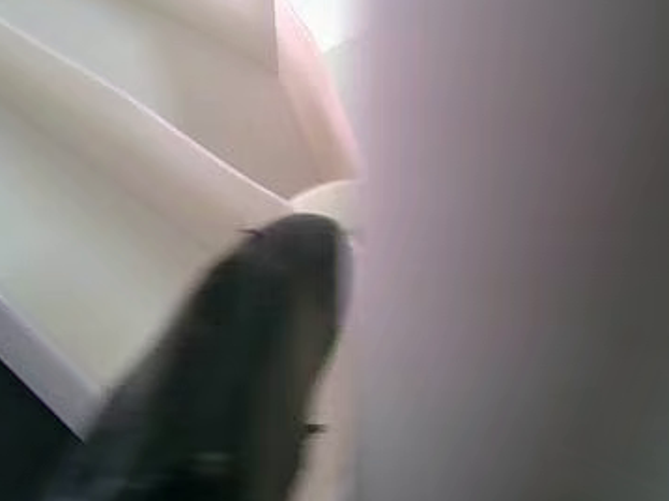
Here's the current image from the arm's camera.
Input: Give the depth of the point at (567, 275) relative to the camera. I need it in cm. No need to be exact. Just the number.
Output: 6
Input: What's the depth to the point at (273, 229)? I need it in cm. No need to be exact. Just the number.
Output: 9
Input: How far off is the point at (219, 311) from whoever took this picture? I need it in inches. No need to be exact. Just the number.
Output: 3
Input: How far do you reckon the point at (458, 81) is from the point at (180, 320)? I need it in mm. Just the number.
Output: 35
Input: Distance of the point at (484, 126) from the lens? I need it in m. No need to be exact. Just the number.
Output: 0.07
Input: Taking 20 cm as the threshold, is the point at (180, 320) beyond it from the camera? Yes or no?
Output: no
